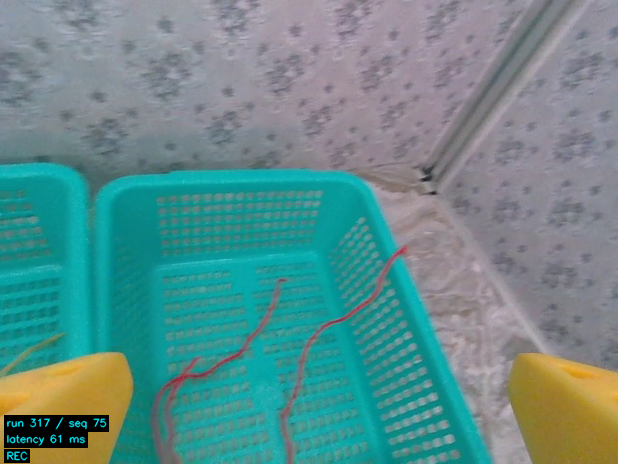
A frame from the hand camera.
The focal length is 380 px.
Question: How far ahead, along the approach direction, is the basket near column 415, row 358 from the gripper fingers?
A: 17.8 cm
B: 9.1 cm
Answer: A

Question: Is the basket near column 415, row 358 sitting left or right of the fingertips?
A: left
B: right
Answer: B

